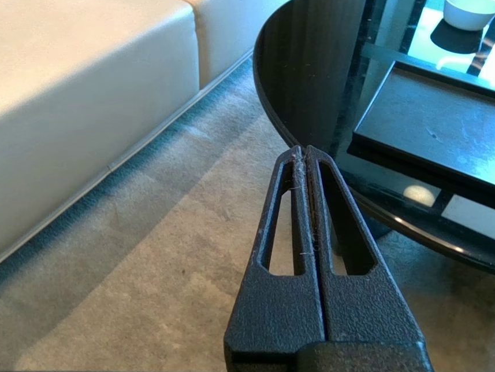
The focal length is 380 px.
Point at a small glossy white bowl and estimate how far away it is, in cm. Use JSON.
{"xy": [469, 8], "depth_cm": 86.6}
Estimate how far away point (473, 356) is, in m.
0.79
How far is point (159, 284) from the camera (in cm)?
86.4
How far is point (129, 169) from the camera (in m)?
1.10
